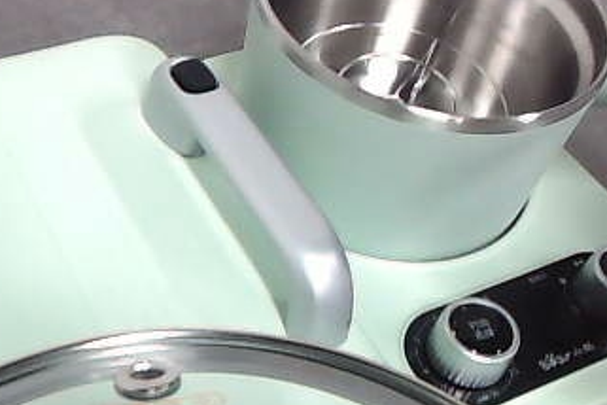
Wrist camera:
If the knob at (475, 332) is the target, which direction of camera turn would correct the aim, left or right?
right
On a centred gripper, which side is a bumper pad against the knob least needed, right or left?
left
